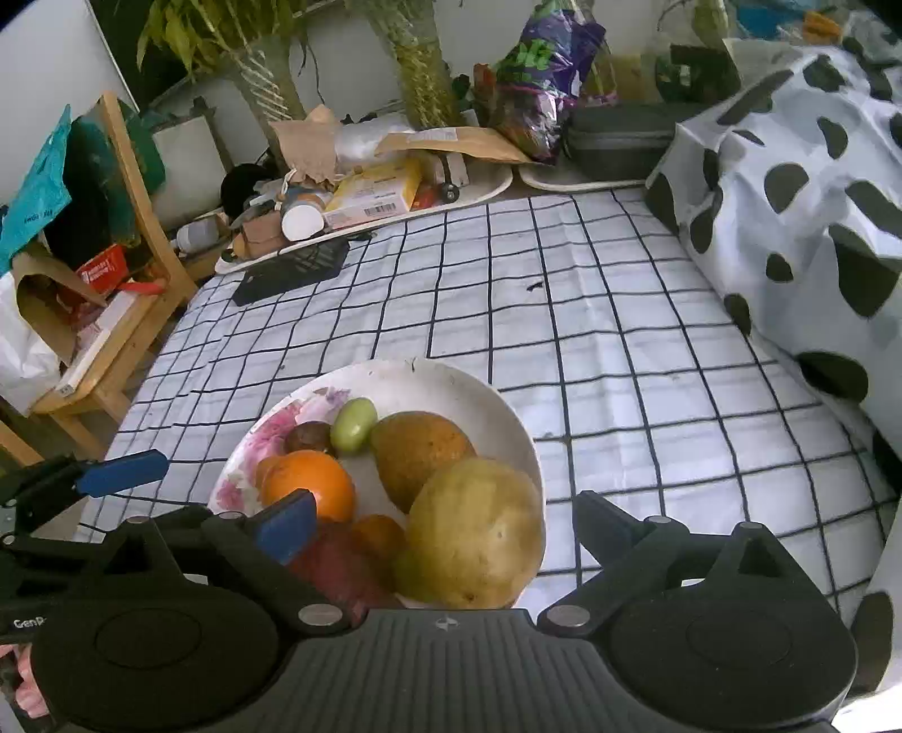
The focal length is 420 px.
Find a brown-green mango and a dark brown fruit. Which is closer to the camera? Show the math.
Brown-green mango: at (420, 449), depth ≈ 20.4 cm
Dark brown fruit: at (308, 436), depth ≈ 25.1 cm
Depths: 20.4 < 25.1
Closer to the camera: brown-green mango
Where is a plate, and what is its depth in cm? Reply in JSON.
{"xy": [495, 406], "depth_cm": 22.3}
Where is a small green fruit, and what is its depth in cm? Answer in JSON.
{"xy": [353, 424], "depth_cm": 24.5}
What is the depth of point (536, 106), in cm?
39.4
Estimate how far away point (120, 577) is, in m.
0.05
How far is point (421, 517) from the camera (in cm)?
13.1
